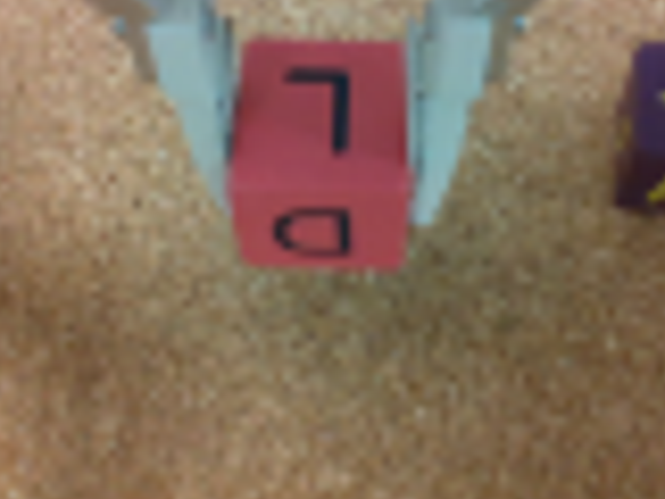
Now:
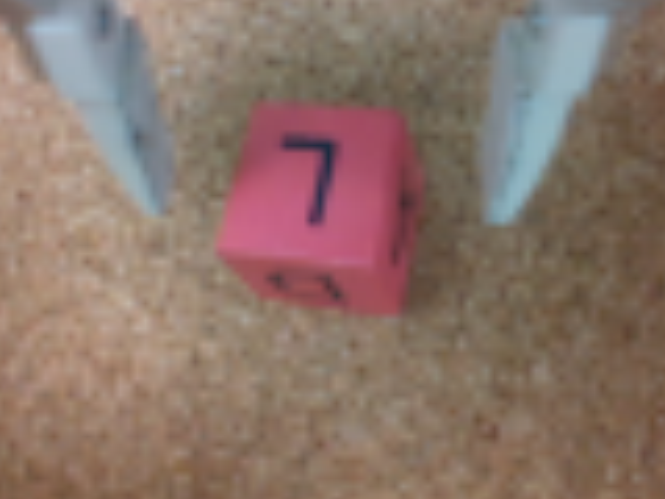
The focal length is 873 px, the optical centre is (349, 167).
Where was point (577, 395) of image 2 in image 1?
[386, 301]
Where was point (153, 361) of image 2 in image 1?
[88, 227]
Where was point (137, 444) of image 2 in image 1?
[63, 282]
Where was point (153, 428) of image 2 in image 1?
[78, 273]
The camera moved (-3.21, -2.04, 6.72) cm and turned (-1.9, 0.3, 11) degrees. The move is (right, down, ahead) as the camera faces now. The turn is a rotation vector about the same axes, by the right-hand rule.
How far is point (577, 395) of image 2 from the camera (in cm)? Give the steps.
Match in image 1: (386, 301)
Lens distortion: small
Without the rotation = (386, 301) rotated by (1.9, -0.3, -11) degrees = (403, 263)
Parallax in x = 403 − 577 = -174 px
Pixels from centre = 403 − 349 = 54 px
Depth = (focal length × move right − pixels from centre × move ahead) ÷ parallax = (873 × (-3.21) − 54 × 6.72) ÷ (-174) = (-2802.33 − 362.88) ÷ (-174) = -3165.21 ÷ (-174) = 18.2 cm
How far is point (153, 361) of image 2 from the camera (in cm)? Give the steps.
Match in image 1: (88, 227)
Lens distortion: small
Without the rotation = (88, 227) rotated by (1.9, -0.3, -11) degrees = (97, 247)
Parallax in y = 247 − 361 = -114 px
Pixels from centre = 247 − 167 = 80 px
Depth = (focal length × move down − pixels from centre × move ahead) ÷ parallax = (873 × (-2.04) − 80 × 6.72) ÷ (-114) = (-1780.92 − 537.6) ÷ (-114) = -2318.52 ÷ (-114) = 20.3 cm
